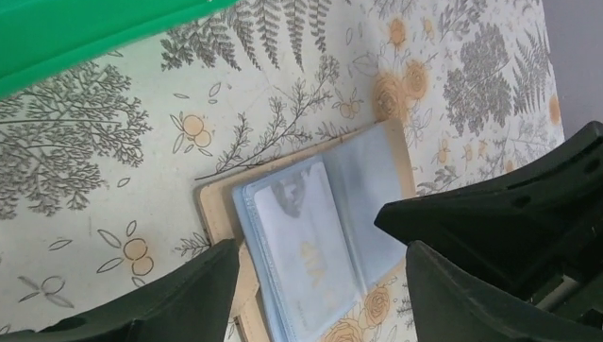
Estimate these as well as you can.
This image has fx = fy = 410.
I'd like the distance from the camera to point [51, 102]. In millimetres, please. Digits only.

159

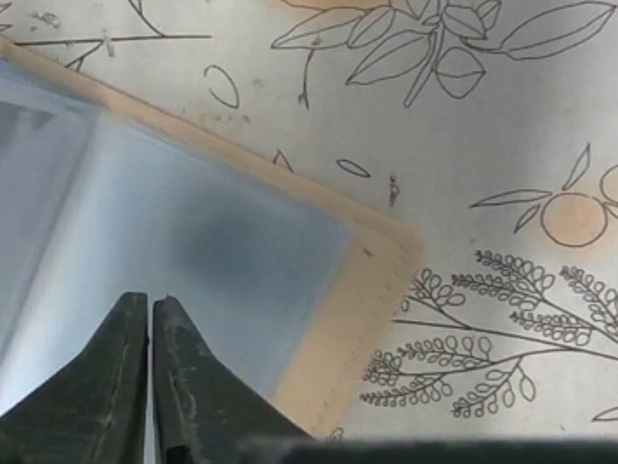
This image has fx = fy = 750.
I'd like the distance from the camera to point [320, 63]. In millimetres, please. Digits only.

160

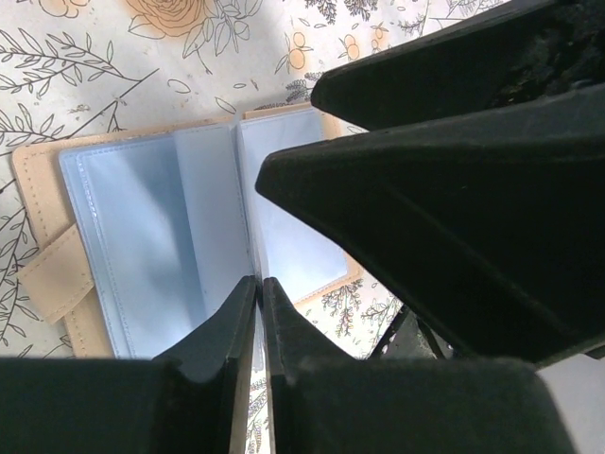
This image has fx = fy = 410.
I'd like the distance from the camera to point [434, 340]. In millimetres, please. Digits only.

309

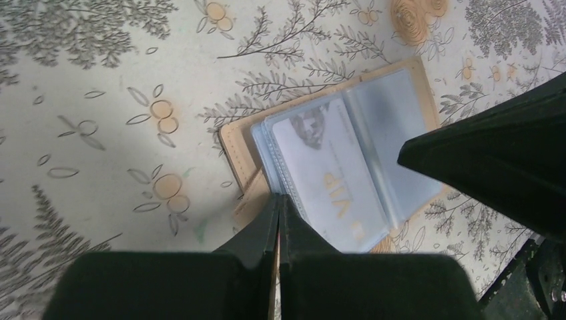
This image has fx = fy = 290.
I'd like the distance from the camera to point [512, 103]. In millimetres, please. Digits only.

133

